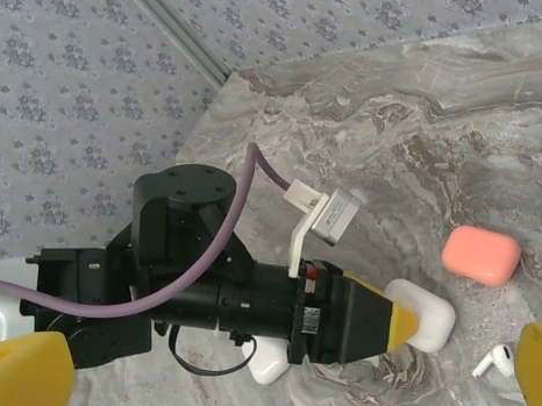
My camera shows the white earbud; should I move up or down in this frame to point straight at it?

From the wrist cam's viewpoint, getting the tool on the white earbud means going down.

Along the gripper's pointing direction, how far is the fingertip plane from the white earbud? (Unit: inches) Round it.

The gripper's remaining advance to be level with the white earbud is 7 inches.

Before grasping the pink case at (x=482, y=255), should you move the gripper right? Reply YES or NO.

YES

The white earbud: left or right of the hand?

Aligning the TCP with the white earbud requires a shift to the right.

